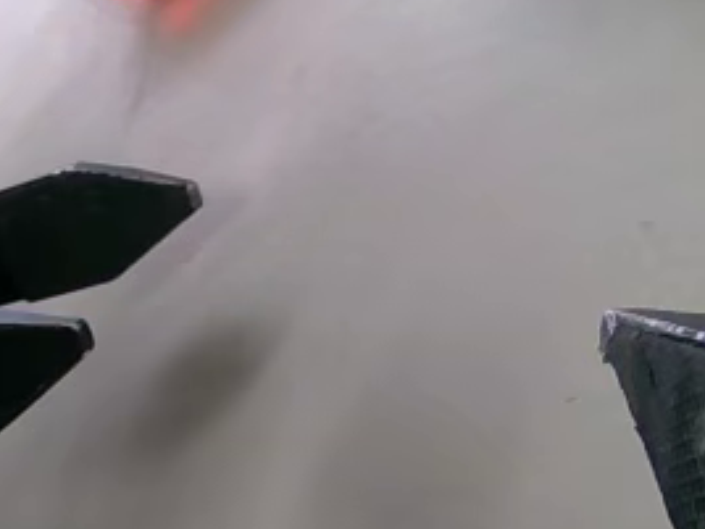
- What's the camera's distance to the spot at pixel (148, 269), in cm? Answer in JSON.
- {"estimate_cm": 24.7}
- What's the camera's distance to the spot at pixel (348, 514), in cm? Answer in JSON.
- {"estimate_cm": 16.4}
- What's the camera's distance to the spot at pixel (46, 185), in cm? Answer in JSON.
- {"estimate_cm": 22.7}
- What's the camera's distance to the spot at pixel (40, 125), in cm? Answer in JSON.
- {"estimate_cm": 35.8}
- What's the camera's distance to the spot at pixel (282, 330), in cm? Answer in JSON.
- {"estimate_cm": 20.1}
